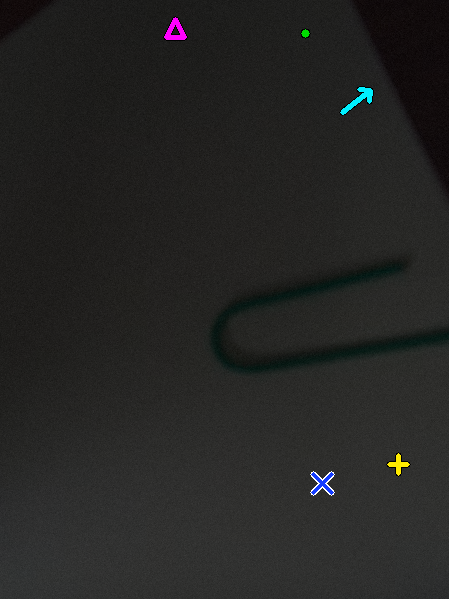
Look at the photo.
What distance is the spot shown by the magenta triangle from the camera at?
Around 83 mm.
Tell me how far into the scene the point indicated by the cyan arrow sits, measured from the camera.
About 84 mm from the camera.
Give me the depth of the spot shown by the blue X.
The camera is 81 mm from the spot shown by the blue X.
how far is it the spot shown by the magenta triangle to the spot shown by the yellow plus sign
Around 65 mm.
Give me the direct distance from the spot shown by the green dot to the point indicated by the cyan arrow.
About 11 mm.
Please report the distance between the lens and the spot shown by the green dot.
The depth is 82 mm.
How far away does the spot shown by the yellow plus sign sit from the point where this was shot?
Close to 81 mm.
